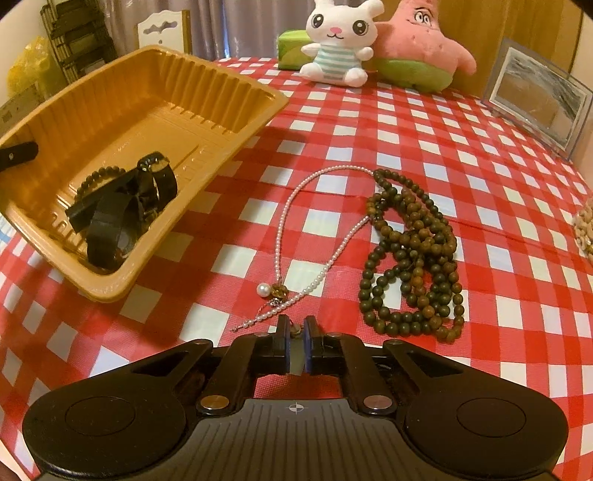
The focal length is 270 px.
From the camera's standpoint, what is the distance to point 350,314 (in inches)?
6.93

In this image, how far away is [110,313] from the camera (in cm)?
17.2

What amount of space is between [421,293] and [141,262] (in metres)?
0.18

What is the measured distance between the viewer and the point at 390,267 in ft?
0.65

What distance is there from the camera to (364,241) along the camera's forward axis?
0.22 metres

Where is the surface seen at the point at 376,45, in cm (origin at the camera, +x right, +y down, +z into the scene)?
(14.5, -35.9, 40.4)

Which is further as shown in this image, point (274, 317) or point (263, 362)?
point (274, 317)

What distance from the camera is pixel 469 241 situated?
8.47 inches

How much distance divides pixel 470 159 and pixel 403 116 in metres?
0.12

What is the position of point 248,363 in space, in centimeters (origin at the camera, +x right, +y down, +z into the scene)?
(-1.4, 3.5, 7.4)

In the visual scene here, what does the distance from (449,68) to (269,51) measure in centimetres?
123.4

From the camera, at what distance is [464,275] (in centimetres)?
19.2

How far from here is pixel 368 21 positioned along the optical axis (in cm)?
35.2

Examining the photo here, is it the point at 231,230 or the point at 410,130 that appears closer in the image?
the point at 231,230

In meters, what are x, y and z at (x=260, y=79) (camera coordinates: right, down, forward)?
(-0.068, -0.308, 0.468)

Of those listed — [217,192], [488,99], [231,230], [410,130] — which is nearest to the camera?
[231,230]

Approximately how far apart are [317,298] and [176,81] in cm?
32.4

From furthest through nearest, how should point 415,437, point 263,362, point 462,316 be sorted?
point 462,316, point 263,362, point 415,437

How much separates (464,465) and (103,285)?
17.2cm

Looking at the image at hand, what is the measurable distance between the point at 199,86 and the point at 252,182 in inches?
6.47

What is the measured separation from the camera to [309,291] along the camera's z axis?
0.620 ft

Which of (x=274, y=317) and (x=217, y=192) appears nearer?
(x=274, y=317)

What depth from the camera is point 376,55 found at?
1.372 ft
